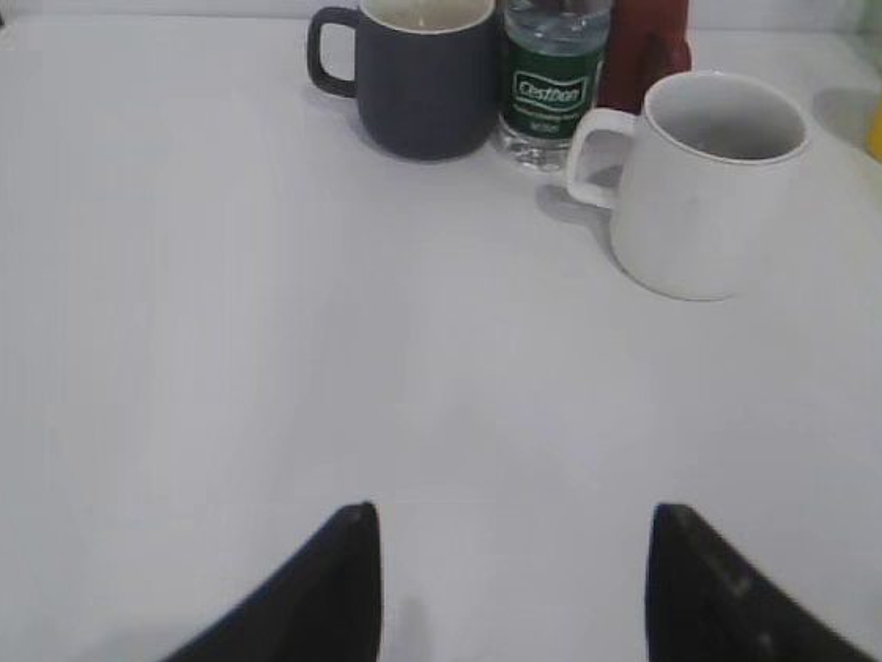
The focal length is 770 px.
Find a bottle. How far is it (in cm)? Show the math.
Pixel: (553, 38)
Opposite edges: (503, 82), (598, 86)
Size in the image = √((598 − 503)² + (86 − 82)²) = 95 px
True size ≈ 5.5 cm
Distance = focal length × true size ÷ size in the image = 770 × 5.5 ÷ 95 = 44.6 cm
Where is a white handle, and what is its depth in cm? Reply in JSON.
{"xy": [602, 119], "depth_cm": 39.6}
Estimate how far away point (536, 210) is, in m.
0.459
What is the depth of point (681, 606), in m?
0.101
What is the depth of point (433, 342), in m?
0.385
